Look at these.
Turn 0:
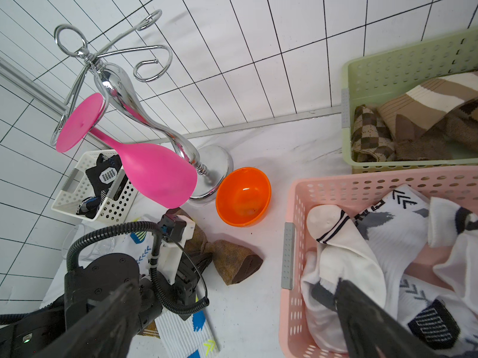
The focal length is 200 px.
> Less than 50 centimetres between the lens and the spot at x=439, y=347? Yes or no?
Yes.
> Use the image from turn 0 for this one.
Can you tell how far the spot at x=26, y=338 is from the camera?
21.1 centimetres.
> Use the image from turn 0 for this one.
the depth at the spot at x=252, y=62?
41.7 centimetres.
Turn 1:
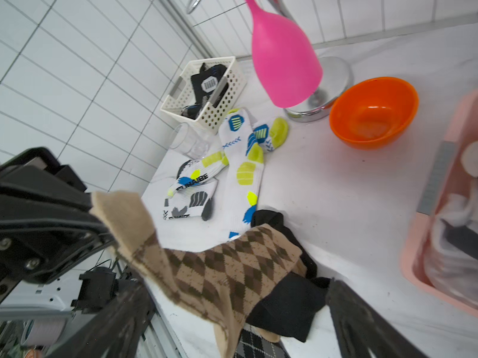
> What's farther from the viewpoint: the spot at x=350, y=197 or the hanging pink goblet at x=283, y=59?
The spot at x=350, y=197.
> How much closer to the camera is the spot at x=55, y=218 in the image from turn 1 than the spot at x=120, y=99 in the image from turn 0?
19.2 centimetres.
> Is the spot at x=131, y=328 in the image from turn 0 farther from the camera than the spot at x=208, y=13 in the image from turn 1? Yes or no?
No.
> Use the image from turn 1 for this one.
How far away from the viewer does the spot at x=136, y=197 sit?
10.4 centimetres.
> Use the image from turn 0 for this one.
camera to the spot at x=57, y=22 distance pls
42.5 centimetres.
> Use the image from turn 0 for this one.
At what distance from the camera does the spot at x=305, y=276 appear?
28.8 centimetres.
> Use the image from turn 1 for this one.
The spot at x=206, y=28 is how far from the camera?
70.2 centimetres.
